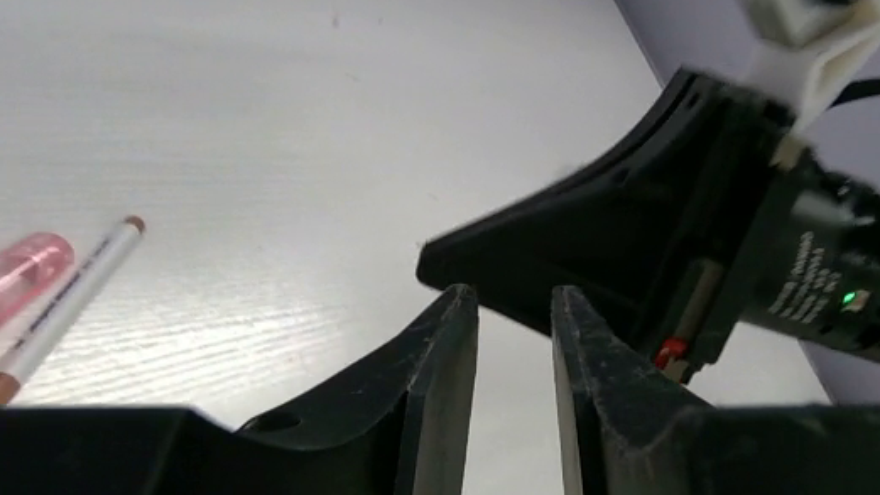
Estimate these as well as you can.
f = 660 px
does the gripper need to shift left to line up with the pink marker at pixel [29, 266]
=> yes
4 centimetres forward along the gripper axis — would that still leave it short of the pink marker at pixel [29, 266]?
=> yes
